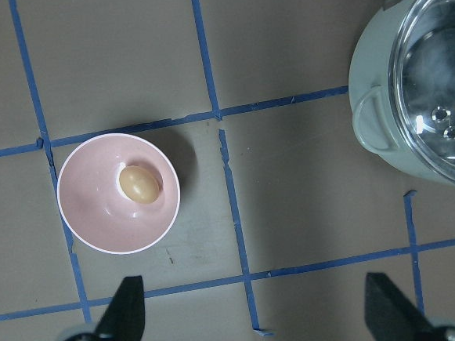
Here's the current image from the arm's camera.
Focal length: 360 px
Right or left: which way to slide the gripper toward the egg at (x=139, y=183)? I'd say left.
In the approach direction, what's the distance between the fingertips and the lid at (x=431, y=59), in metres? Roughly 0.296 m ahead of the tips.
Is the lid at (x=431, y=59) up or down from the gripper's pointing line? Go up.
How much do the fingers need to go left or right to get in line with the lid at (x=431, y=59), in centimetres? That's 24.0 cm right.
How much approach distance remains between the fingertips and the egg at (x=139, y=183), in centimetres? Estimated 30.6 cm.
